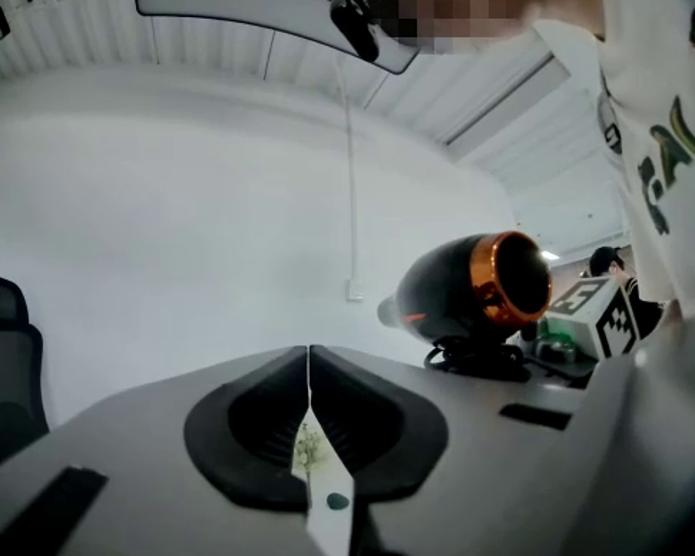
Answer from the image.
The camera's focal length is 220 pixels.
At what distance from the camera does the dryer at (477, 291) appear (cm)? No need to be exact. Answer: I'd estimate 13 cm.
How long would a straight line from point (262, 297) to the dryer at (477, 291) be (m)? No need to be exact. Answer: approx 0.79 m
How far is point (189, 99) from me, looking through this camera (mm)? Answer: Estimated at 724 mm.
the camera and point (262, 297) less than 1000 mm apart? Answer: yes
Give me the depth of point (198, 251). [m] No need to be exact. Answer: Somewhere near 0.70 m.
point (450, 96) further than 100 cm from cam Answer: yes
